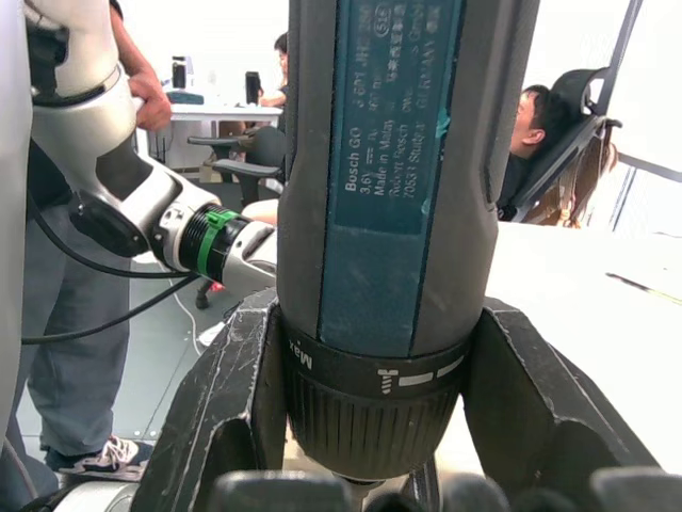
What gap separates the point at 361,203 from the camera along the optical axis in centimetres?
6.1

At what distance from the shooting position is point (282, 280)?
0.242 ft

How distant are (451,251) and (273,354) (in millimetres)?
35

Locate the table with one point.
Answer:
[575, 309]

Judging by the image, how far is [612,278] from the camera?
1.711 feet

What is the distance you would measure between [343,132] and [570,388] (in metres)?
0.050

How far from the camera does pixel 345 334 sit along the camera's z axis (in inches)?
2.66

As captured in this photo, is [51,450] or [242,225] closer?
[242,225]

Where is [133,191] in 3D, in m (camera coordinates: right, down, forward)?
(-0.148, -0.043, 0.295)

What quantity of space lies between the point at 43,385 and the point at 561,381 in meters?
0.981

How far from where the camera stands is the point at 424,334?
0.066m

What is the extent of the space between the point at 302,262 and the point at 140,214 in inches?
10.47

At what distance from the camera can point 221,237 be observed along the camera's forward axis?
0.963ft

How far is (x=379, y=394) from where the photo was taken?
7.1cm

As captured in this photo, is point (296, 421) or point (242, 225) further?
point (242, 225)

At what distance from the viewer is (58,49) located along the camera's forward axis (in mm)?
222

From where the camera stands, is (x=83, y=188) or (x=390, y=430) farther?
(x=83, y=188)

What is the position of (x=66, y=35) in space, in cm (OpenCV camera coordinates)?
(-14.8, -11.6, 22.1)
